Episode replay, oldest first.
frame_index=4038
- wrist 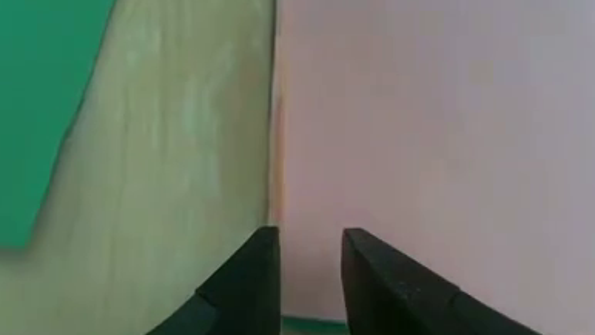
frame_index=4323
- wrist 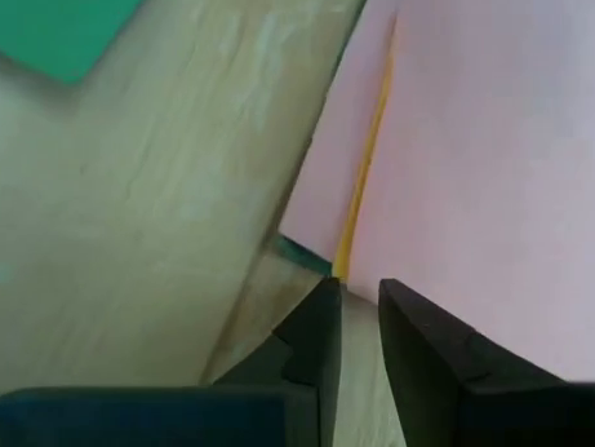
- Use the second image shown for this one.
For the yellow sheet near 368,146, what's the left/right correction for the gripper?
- Right: 0.3 centimeters
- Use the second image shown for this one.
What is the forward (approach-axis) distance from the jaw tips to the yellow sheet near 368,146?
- 3.8 centimeters
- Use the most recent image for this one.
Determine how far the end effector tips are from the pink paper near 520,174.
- 12.0 centimeters
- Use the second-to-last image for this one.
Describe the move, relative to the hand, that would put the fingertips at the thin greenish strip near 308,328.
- Left: 0.1 centimeters, down: 2.2 centimeters, forward: 0.4 centimeters
